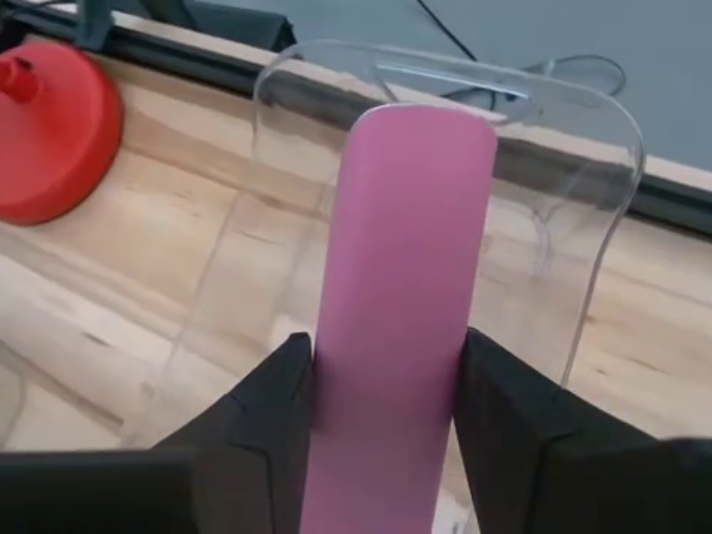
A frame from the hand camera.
[request] The surface at (640,229) is how far from the spot located at (399,282), in cm? Return JSON.
[reply] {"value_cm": 23.8}
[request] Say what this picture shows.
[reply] A dark gripper is holding a long pink object above a clear container on a wooden surface.
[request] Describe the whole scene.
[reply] A long, smooth pink object with rounded corners is held between two dark gripper fingers. Behind it is a see-through container on a pale wooden surface, with a round red object off to the left. A dark rail, a grey area and a thin dark cable can be seen towards the top.
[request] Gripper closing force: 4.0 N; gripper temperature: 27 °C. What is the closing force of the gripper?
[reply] The gripper's closing force is 4.0 N.
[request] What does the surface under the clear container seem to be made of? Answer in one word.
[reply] Wood
